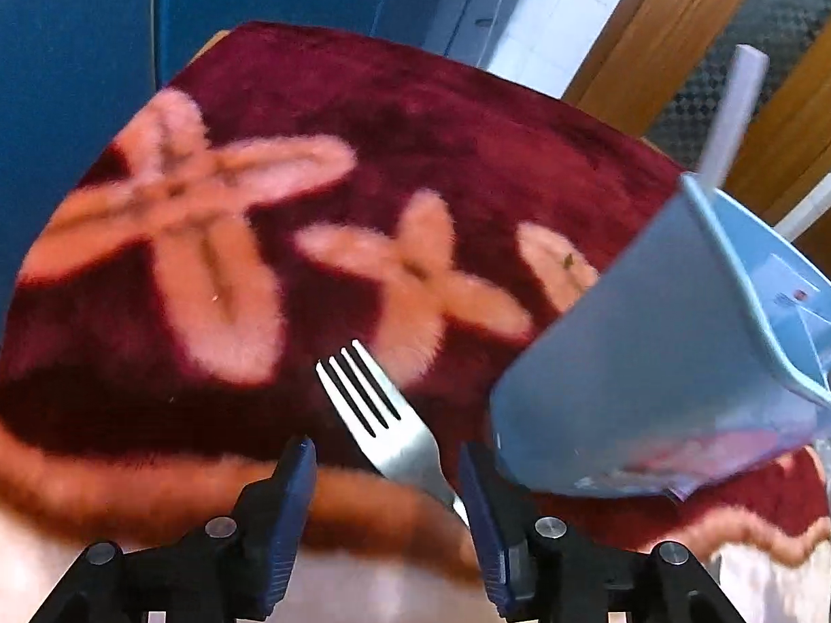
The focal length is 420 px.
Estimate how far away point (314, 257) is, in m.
0.163
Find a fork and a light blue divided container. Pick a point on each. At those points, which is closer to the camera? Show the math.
Fork: at (379, 417), depth ≈ 14.3 cm
Light blue divided container: at (681, 375), depth ≈ 8.2 cm
Comparison: 8.2 < 14.3
Answer: light blue divided container
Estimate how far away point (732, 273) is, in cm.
6.6
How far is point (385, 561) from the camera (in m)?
0.118
